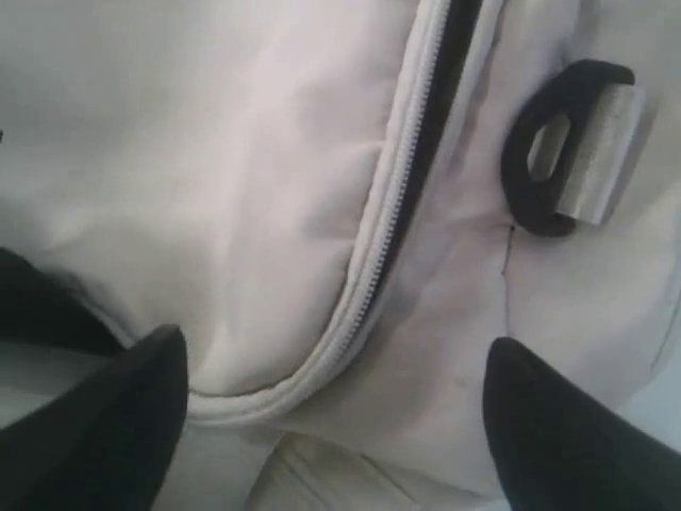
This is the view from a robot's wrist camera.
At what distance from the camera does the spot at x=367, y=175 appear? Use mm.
It's roughly 142mm from the lens.
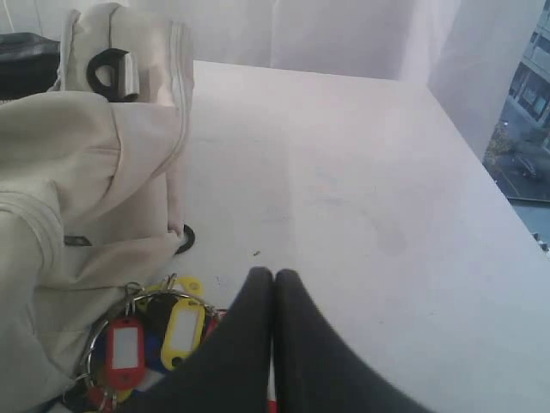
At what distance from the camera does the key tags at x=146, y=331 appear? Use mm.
It's roughly 255mm from the lens.
